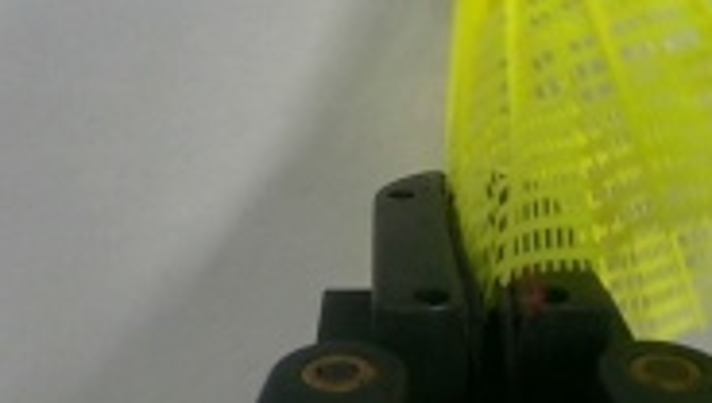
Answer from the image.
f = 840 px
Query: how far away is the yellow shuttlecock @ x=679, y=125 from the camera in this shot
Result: around 97 millimeters
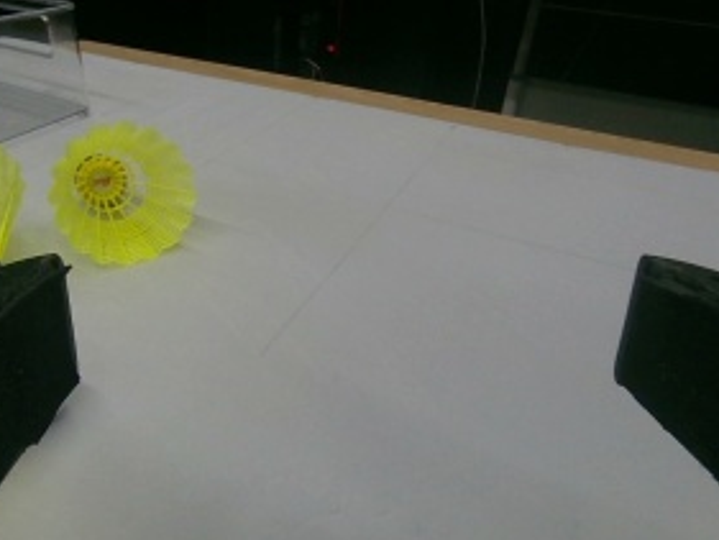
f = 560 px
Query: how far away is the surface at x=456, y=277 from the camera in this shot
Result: around 264 millimeters
